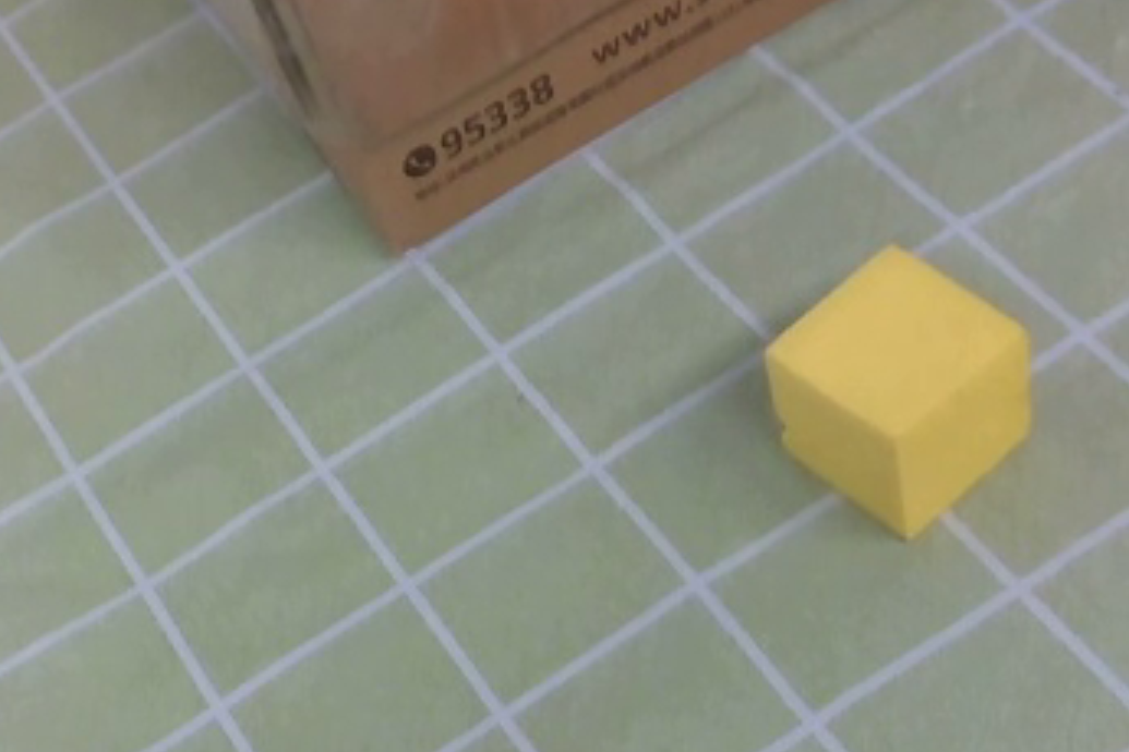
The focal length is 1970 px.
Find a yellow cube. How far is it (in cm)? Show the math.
Position in the image: (895, 384)
Edges: (818, 301), (990, 472)
Span in pixels = √((990 − 818)² + (472 − 301)²) = 243 px
True span ≈ 4.9 cm
Distance from the camera = focal length × true span ÷ span in pixels = 1970 × 4.9 ÷ 243 = 39.7 cm
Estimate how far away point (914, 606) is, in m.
0.395
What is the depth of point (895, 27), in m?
0.477
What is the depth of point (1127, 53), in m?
0.455
